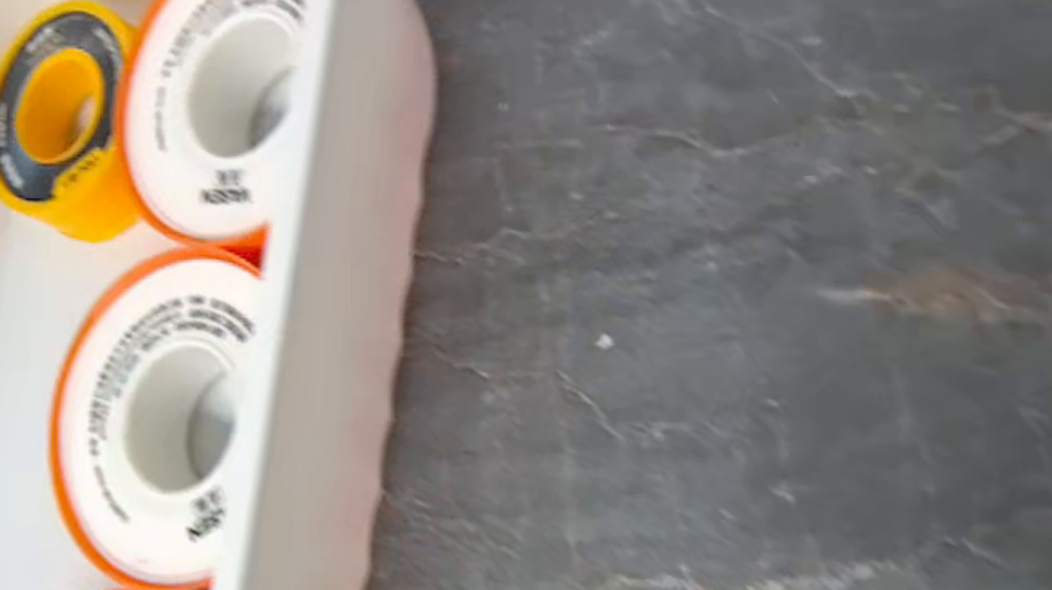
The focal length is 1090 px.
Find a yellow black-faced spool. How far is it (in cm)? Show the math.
Pixel: (49, 129)
Endpoints: (53, 6), (64, 232)
Apparent size = √((64 - 53)² + (232 - 6)²) = 226 px
Actual size ≈ 5.7 cm
Distance from the camera = focal length · actual size / apparent size = 1090 · 5.7 / 226 = 27.5 cm
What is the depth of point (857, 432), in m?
0.20
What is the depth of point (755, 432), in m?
0.21
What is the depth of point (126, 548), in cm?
23.8
